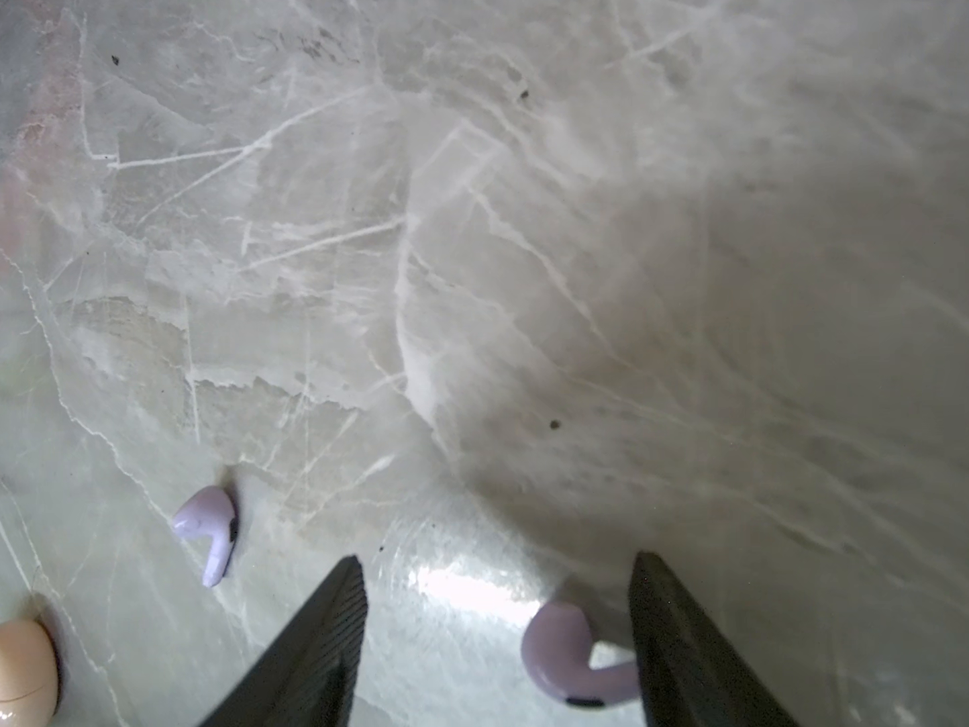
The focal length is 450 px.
**Left or right of the claw is the lavender earbud at (559,657)?**
right

**What distance is the lavender earbud at (559,657) from the camera at? No need to be exact. Say it as you would aloud.**
four inches

